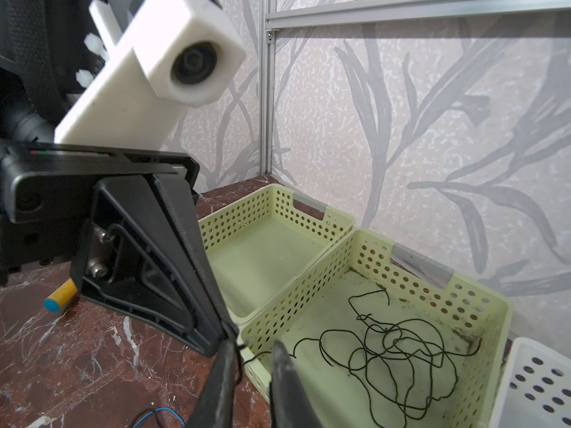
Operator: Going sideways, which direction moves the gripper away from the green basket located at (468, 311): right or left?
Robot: Left.
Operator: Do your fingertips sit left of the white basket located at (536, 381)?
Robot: Yes.
